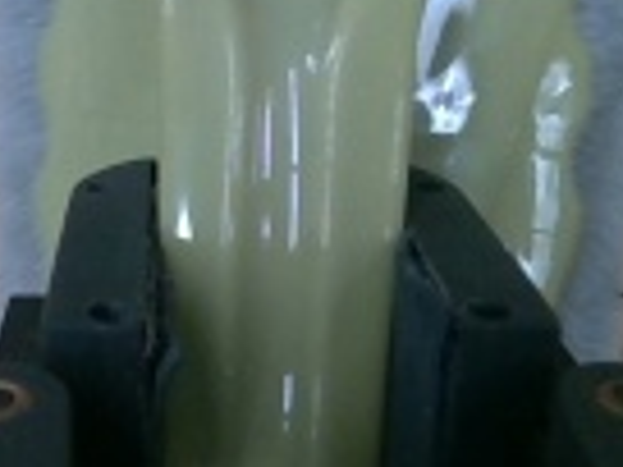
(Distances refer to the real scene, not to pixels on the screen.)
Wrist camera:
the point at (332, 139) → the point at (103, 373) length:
3 centimetres
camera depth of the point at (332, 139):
8 centimetres
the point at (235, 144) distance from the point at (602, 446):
4 centimetres
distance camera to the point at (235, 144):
8 centimetres
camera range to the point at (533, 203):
10 centimetres
